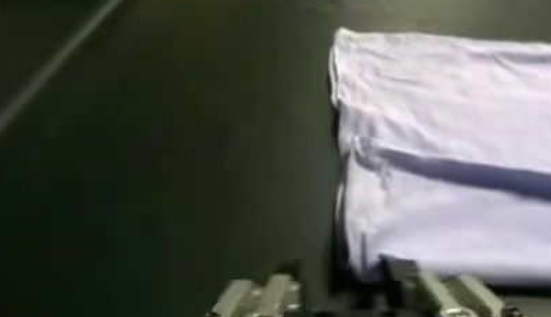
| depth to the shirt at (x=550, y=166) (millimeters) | 284 |
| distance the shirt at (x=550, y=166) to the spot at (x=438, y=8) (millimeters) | 307 |
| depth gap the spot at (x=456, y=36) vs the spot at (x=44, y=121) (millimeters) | 99 |
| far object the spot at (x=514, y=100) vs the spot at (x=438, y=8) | spot at (x=438, y=8) |
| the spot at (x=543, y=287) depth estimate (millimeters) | 243 |
